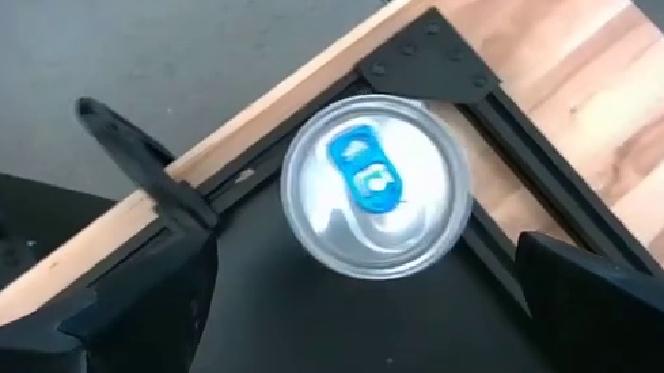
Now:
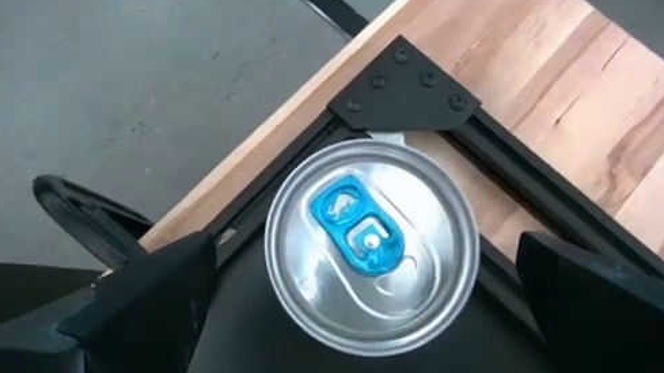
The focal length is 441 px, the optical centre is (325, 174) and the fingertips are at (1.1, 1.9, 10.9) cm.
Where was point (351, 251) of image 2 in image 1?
[357, 190]
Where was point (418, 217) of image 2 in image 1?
[419, 171]
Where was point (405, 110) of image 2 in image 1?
[427, 80]
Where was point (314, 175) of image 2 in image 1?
[333, 122]
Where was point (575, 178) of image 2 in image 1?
[580, 166]
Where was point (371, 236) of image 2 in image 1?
[376, 180]
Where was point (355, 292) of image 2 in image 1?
[358, 224]
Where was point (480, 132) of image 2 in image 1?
[496, 110]
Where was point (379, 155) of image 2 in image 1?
[394, 111]
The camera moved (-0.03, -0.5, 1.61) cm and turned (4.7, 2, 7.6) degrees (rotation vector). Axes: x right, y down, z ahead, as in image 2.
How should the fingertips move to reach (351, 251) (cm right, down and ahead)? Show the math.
Same point in image 1: (357, 190)
Lens distortion: small
Without the rotation = (357, 190) rotated by (-4.7, -2, -7.6) degrees = (346, 223)
Shift in y = 223 − 251 = -28 px
Pixels from centre = 223 − 174 = 49 px
Depth = (focal length × move down − pixels from centre × move ahead) ÷ shift = (441 × (-0.5) − 49 × 1.61) ÷ (-28) = (-220.5 − 78.89) ÷ (-28) = -299.39 ÷ (-28) = 10.7 cm
Right of the camera = (x − centre x) × depth ÷ focal length = (351 − 325) × 10.7 ÷ 441 = 0.6 cm
Down from the camera = (y − centre y) × depth ÷ focal length = (251 − 174) × 10.7 ÷ 441 = 1.9 cm
Offset = (right, down, depth) − fingertips = (0.6, 1.9, 10.7) − (1.1, 1.9, 10.9) = (-0.5, 0.0, -0.2) cm
Would the fingertips close on that exact spot? yes
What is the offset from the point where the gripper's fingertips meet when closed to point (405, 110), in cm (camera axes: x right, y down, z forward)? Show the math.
Same point in image 1: (427, 80)
Lens distortion: small
Without the rotation = (427, 80) rotated by (-4.7, -2, -7.6) degrees = (399, 106)
Shift in x = 399 − 405 = -6 px, too small to triangulate
Estimated depth ≈ 23.5 cm
Right of the camera = (x − centre x) × depth ÷ focal length = (405 − 325) × 23.5 ÷ 441 = 4.3 cm
Down from the camera = (y − centre y) × depth ÷ focal length = (110 − 174) × 23.5 ÷ 441 = -3.4 cm
Offset = (right, down, depth) − fingertips = (4.3, -3.4, 23.5) − (1.1, 1.9, 10.9) = (3.2, -5.3, 12.6) cm
Would the fingertips close on that exact spot? no
